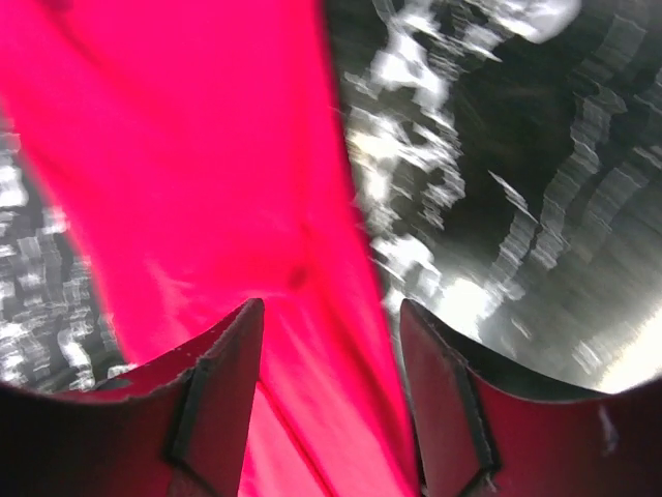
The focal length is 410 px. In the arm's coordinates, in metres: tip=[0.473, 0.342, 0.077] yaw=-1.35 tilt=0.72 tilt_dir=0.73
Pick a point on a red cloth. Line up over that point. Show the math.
Red cloth: pixel (178, 124)
Spot straight below the gripper: (379, 262)
Gap right in the picture ≈ -0.113 m
Gap up in the picture ≈ 0.068 m
Picture right, in the arm's axes = (cos(yaw), sin(yaw)) = (cos(-1.35), sin(-1.35)) = (0.219, -0.976)
Picture up, in the arm's axes = (-sin(yaw), cos(yaw)) = (0.976, 0.219)
Move = gap right · picture right + gap up · picture up = -0.113 · (0.219, -0.976) + 0.068 · (0.976, 0.219) = (0.042, 0.125) m
Goal = tip + move = (0.473, 0.342) + (0.042, 0.125) = (0.515, 0.467) m
Distance to move = √(0.042² + 0.125²) = 0.132 m
Lined up before moving (within 0.02 m)? 0.132 ≥ 0.02, so no
